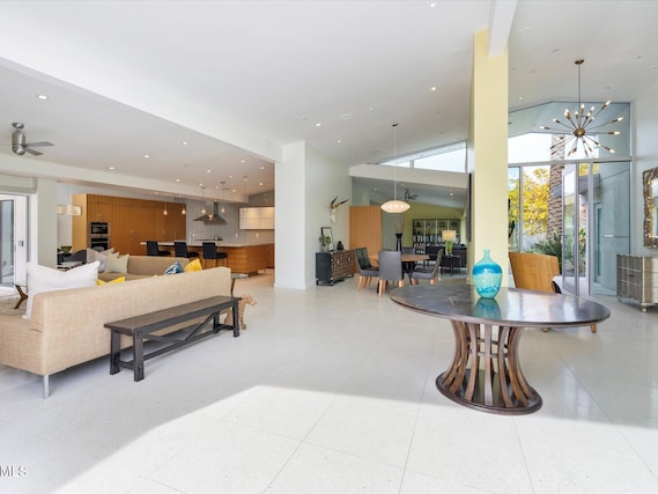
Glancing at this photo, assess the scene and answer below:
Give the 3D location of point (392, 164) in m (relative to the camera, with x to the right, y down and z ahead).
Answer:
(1.95, -2.54, 10.95)

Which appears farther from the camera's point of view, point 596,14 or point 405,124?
point 405,124

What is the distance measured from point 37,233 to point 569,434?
918 cm

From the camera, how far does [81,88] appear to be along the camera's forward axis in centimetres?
340

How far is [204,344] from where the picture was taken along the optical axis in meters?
3.67

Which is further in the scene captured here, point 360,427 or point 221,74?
point 221,74

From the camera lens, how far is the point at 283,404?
2.39 m

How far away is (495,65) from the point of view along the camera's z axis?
156 inches

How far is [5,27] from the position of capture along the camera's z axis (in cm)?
277

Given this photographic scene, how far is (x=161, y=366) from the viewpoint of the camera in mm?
3054

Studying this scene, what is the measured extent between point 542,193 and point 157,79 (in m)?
6.95

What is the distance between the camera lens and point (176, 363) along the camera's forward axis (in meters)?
3.11

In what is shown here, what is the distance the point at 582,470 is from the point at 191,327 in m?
3.56

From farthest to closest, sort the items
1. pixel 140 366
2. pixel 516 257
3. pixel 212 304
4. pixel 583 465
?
pixel 516 257 > pixel 212 304 > pixel 140 366 > pixel 583 465

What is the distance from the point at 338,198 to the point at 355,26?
19.9 feet

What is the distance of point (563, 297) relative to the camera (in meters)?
2.64

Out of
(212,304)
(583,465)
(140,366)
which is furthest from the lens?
(212,304)

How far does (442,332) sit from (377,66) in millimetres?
3416

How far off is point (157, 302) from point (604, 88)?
298 inches

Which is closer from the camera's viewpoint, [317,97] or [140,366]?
[140,366]

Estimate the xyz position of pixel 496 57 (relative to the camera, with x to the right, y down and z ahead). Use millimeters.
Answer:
(1850, -2101, 3962)

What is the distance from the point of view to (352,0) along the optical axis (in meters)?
3.18

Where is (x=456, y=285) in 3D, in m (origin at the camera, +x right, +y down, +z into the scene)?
(1.15, 0.35, 3.23)
